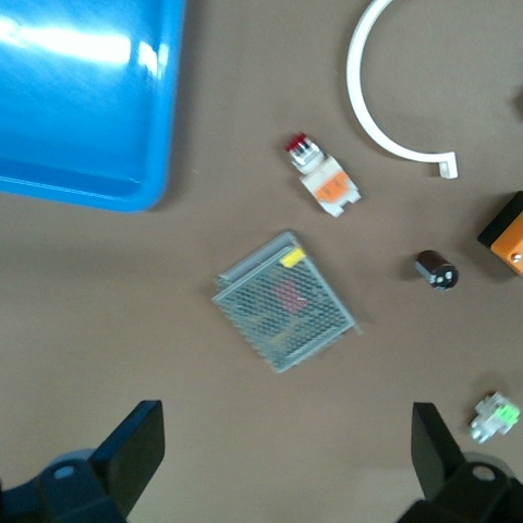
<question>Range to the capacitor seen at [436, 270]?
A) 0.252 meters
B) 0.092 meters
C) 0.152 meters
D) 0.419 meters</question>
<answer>D)</answer>
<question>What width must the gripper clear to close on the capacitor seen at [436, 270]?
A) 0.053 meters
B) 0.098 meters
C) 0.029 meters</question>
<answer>C)</answer>
